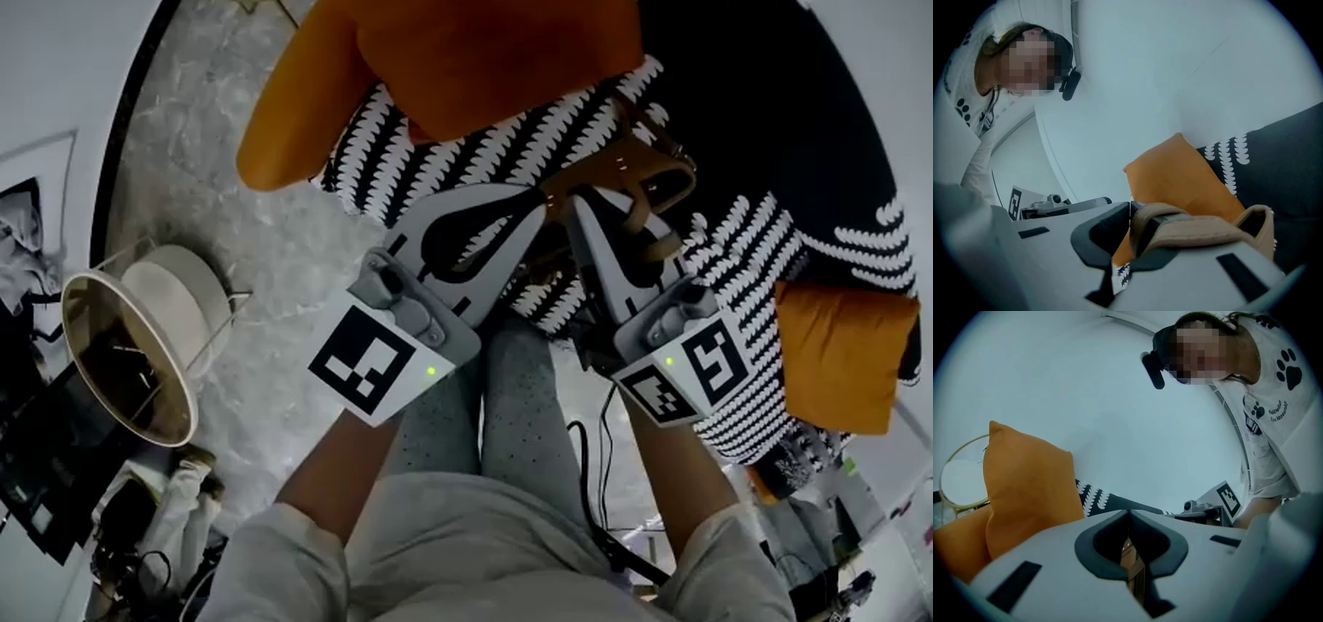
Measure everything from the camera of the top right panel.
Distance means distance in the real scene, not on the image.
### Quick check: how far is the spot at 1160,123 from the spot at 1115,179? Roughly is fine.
I'd say 112 centimetres.

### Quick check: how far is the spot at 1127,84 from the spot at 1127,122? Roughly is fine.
I'd say 37 centimetres.

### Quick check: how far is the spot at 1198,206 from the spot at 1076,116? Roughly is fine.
I'd say 188 centimetres.

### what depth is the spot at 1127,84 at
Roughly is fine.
Its depth is about 68 centimetres.

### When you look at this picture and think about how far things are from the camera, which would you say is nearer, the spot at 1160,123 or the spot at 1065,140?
The spot at 1160,123 is nearer the lens.

